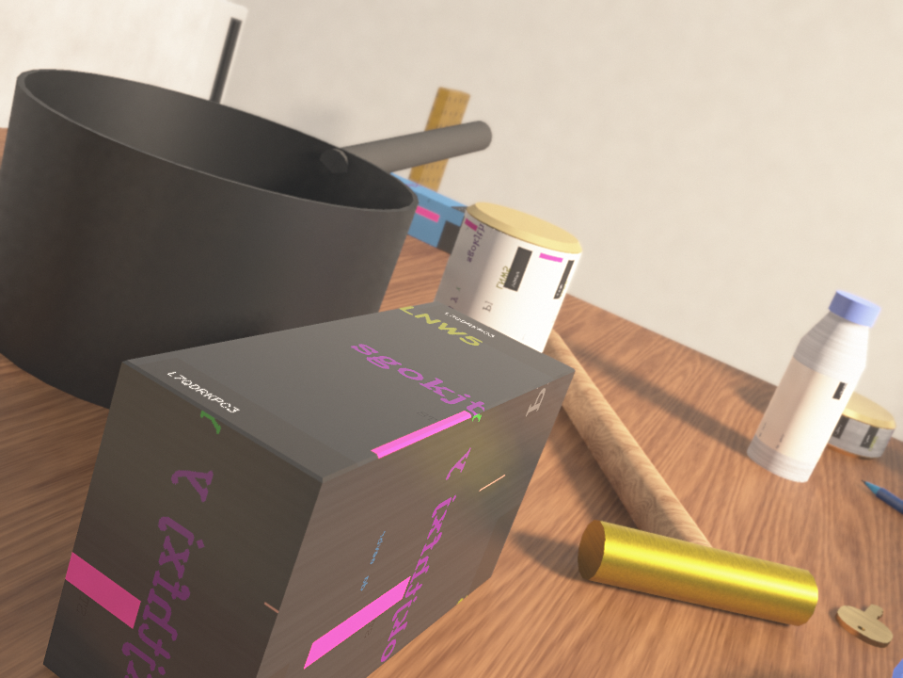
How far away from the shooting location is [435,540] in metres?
0.33

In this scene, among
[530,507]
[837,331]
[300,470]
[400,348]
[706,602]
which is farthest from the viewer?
[837,331]

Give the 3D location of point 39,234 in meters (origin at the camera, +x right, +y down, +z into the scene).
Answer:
(-0.178, -0.045, 0.431)

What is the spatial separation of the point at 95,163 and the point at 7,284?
81 millimetres

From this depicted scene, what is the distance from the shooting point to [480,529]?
370mm

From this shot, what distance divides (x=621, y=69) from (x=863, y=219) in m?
0.94

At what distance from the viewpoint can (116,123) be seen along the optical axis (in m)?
0.56

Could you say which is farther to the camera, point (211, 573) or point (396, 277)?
point (396, 277)

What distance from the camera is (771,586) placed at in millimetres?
454

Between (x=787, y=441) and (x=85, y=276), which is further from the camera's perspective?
(x=787, y=441)

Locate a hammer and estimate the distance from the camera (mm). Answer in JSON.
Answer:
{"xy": [660, 512], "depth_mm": 488}

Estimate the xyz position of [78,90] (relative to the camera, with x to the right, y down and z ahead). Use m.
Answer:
(-0.198, -0.132, 0.529)

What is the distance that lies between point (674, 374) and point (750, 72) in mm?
2711

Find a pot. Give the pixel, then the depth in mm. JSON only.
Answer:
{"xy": [183, 234], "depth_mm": 415}

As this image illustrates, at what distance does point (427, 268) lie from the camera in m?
0.88

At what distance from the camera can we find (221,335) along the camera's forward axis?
43.6cm

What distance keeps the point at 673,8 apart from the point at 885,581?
10.051 feet

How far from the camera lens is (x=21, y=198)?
1.434 ft

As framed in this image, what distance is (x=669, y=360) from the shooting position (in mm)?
869
